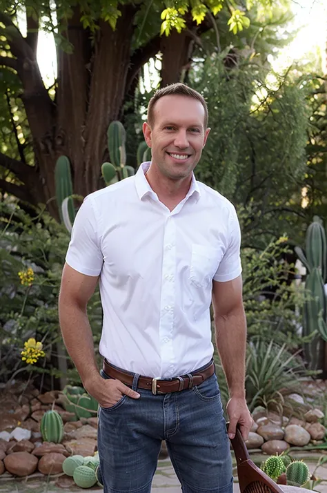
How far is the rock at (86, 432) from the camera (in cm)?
410.5
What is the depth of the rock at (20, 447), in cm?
388.9
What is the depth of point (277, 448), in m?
3.996
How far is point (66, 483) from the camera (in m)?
3.508
